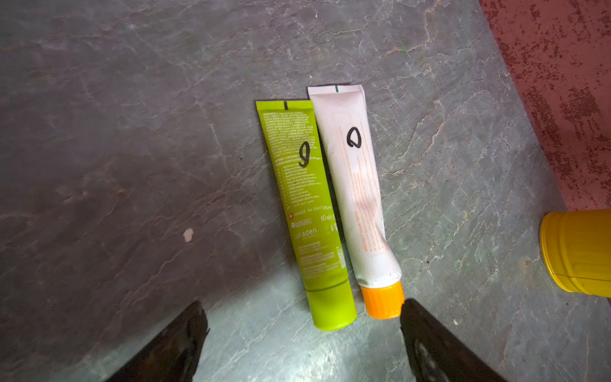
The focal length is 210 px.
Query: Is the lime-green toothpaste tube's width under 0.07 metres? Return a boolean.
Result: true
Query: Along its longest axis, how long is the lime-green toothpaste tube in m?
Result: approximately 0.15 metres
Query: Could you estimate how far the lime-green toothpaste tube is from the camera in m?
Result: approximately 0.16 metres
